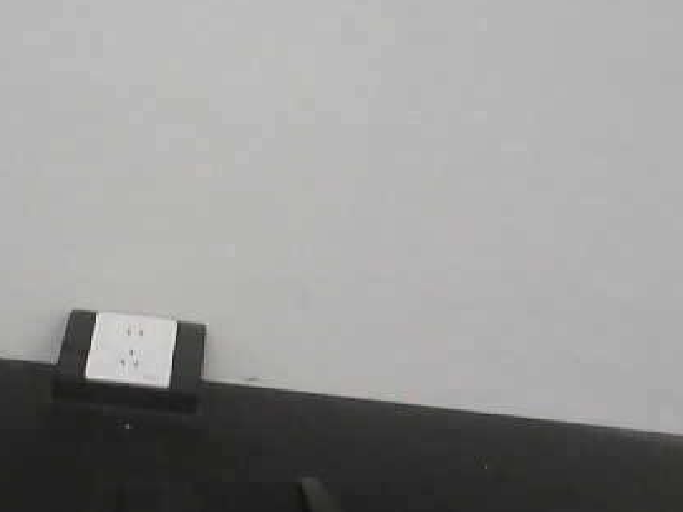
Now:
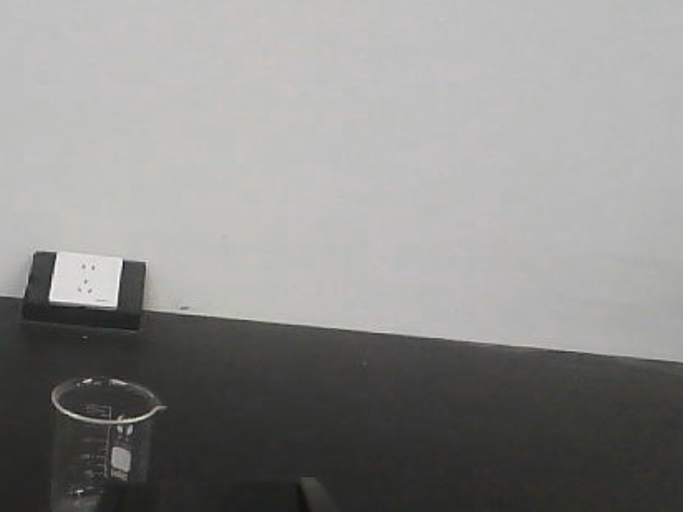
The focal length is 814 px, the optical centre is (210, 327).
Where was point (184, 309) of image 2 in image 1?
[252, 380]
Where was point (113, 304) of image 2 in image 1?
[164, 381]
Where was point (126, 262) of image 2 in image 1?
[182, 326]
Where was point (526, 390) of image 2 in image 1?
out of view
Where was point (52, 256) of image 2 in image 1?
[91, 317]
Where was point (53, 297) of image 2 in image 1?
[91, 372]
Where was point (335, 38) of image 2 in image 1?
[451, 52]
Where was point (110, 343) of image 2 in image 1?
[159, 438]
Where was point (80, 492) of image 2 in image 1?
out of view
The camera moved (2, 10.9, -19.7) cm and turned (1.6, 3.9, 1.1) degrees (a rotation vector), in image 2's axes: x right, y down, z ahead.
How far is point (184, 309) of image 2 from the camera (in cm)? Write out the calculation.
Match in image 1: (252, 380)
Lens distortion: small
Corrected for the turn = (252, 380) rotated by (-1.6, -3.9, -1.1) degrees = (198, 403)
Shift in y = 403 - 309 = 94 px
Pixels from centre = 403 - 327 = 76 px
Depth = (focal length × move down - pixels from centre × move ahead) / shift = (814 × 10.9 - 76 × (-19.7)) / 94 = (8872.6 - (-1497.2)) / 94 = 10369.8 / 94 = 110.3 cm
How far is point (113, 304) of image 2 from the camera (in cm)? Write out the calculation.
Match in image 1: (164, 381)
Lens distortion: small
Corrected for the turn = (164, 381) rotated by (-1.6, -3.9, -1.1) degrees = (109, 406)
Shift in y = 406 - 304 = 102 px
Pixels from centre = 406 - 327 = 79 px
Depth = (focal length × move down - pixels from centre × move ahead) / shift = (814 × 10.9 - 79 × (-19.7)) / 102 = (8872.6 - (-1556.3)) / 102 = 10428.9 / 102 = 102.2 cm
